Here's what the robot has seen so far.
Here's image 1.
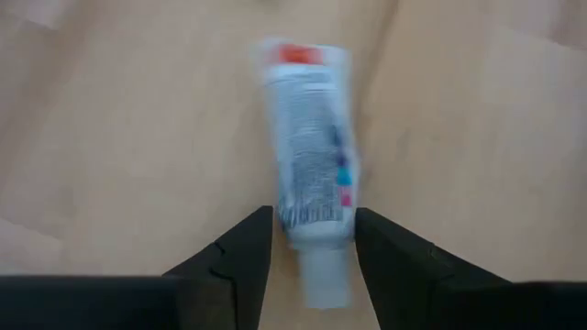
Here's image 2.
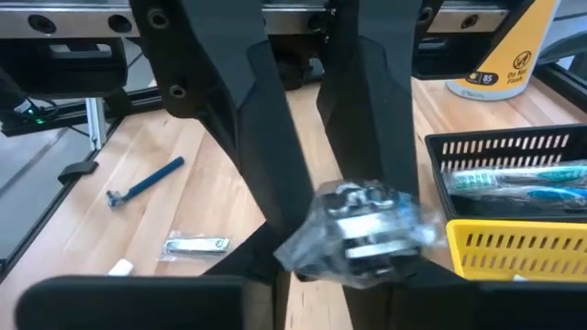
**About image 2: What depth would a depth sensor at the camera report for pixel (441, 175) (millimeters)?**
277 mm

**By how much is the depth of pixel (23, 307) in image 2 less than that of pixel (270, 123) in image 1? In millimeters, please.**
88 mm

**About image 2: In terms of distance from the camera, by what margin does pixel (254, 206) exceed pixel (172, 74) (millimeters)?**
263 mm

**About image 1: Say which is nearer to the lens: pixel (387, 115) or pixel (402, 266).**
pixel (402, 266)

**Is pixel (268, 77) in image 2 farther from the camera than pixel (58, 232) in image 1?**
no

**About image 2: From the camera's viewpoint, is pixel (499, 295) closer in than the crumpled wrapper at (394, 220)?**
yes

